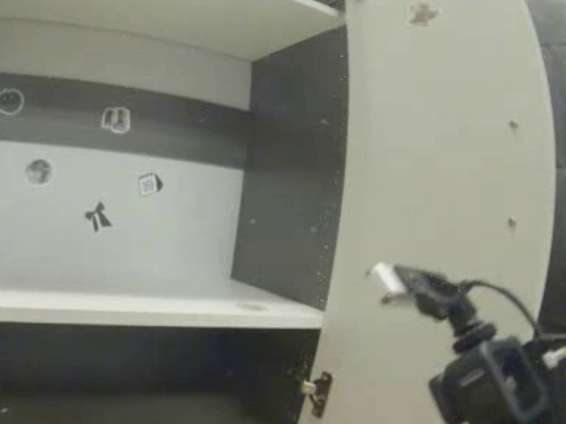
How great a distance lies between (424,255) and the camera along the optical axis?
458 mm

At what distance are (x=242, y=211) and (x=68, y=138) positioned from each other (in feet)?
0.926

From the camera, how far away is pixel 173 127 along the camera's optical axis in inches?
25.51

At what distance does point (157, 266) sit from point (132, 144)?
20.4cm

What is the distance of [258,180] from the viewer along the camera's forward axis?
688 millimetres

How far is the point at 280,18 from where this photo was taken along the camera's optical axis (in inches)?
22.19

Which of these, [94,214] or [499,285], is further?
[94,214]

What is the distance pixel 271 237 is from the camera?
64.9 cm

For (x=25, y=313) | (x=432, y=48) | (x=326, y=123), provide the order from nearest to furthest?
1. (x=25, y=313)
2. (x=432, y=48)
3. (x=326, y=123)

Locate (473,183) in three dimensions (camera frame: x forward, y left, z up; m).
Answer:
(0.421, -0.184, 0.038)

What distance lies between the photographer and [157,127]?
63.4 centimetres

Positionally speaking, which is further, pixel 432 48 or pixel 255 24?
pixel 255 24

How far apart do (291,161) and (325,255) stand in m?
0.152

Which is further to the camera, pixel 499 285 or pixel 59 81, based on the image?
pixel 59 81

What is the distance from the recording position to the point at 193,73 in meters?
0.661

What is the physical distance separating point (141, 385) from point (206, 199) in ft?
1.104

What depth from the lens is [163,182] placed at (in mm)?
645

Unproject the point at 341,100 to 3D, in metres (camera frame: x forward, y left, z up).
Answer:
(0.565, -0.080, 0.155)

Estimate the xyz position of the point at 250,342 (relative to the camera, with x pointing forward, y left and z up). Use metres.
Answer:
(0.654, 0.042, -0.213)

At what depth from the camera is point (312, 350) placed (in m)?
0.556

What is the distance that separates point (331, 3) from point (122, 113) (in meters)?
0.341

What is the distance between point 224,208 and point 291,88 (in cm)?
22.7

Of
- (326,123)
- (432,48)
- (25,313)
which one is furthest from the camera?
(326,123)
